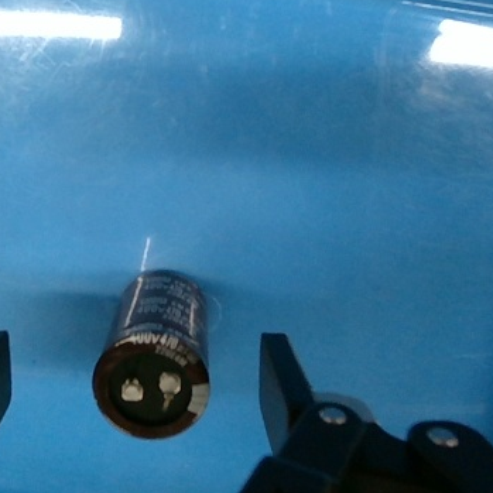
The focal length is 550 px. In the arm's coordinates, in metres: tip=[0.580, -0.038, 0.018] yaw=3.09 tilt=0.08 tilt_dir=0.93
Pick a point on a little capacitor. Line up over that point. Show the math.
Little capacitor: pixel (151, 355)
Where the gripper would land: (134, 375)
Offset right in the picture ≈ 0.008 m
Offset up in the picture ≈ 0.019 m
Picture right, in the arm's axes = (cos(yaw), sin(yaw)) = (cos(3.09), sin(3.09)) = (-0.999, 0.052)
Picture up, in the arm's axes = (-sin(yaw), cos(yaw)) = (-0.052, -0.999)
Move = offset right × picture right + offset up × picture up = 0.008 × (-0.999, 0.052) + 0.019 × (-0.052, -0.999) = (-0.009, -0.019) m
Goal = tip + move = (0.580, -0.038) + (-0.009, -0.019) = (0.571, -0.057) m
Distance to move = √((-0.009)² + (-0.019)²) = 0.021 m
Lined up to begin with (within 0.02 m)? 0.021 ≥ 0.02, so no
